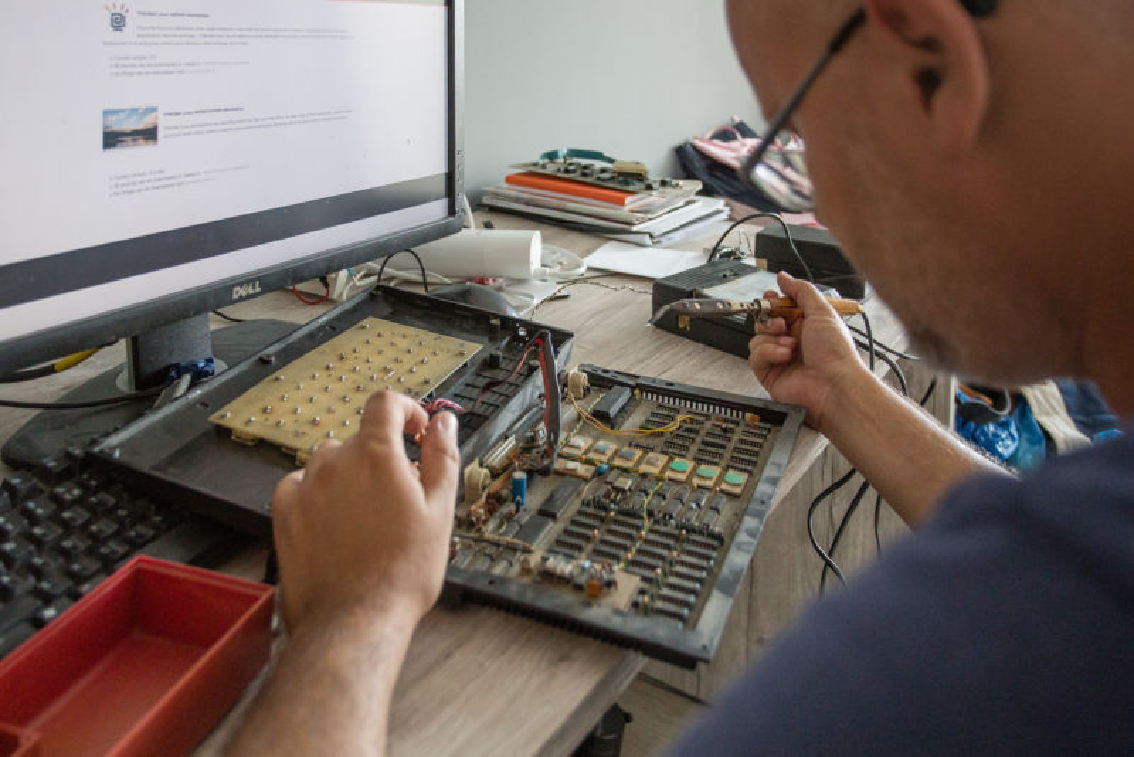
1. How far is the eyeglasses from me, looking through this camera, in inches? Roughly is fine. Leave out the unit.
28
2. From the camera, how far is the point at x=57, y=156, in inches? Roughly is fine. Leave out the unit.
30
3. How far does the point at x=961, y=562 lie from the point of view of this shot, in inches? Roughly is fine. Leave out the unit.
22
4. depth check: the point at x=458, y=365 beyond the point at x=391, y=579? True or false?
true
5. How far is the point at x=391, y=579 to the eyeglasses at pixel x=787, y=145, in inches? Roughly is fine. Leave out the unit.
13
